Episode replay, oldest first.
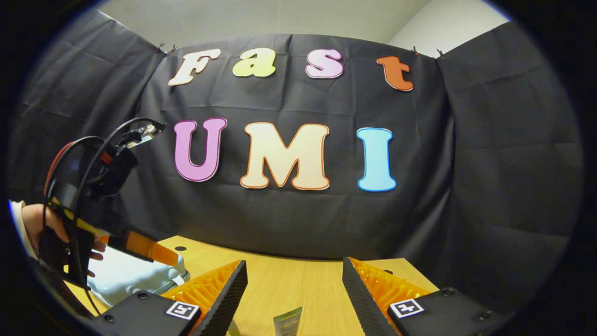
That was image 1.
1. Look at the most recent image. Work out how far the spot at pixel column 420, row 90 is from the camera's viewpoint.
Roughly 84.5 cm
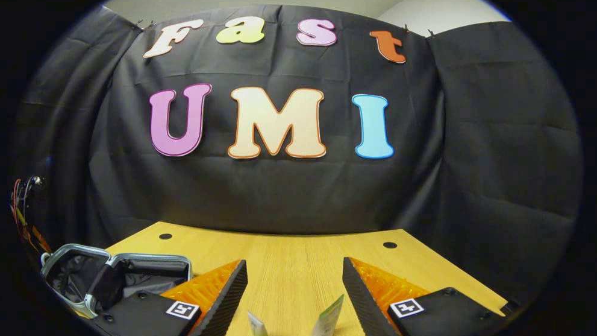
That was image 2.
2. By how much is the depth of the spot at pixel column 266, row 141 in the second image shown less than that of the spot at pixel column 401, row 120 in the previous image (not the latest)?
13.4 cm
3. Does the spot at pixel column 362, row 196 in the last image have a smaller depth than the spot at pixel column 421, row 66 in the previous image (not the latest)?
Yes
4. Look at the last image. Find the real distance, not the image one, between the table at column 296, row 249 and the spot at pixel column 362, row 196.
Roughly 35.0 cm
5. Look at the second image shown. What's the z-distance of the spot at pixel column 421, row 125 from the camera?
Roughly 78.1 cm
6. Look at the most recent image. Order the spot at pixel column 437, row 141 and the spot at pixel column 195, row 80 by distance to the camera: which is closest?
The spot at pixel column 195, row 80
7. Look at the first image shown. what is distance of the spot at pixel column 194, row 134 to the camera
Roughly 81.0 cm
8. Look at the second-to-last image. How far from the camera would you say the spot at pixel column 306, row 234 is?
Roughly 75.5 cm
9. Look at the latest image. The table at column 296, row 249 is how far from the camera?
Roughly 63.0 cm
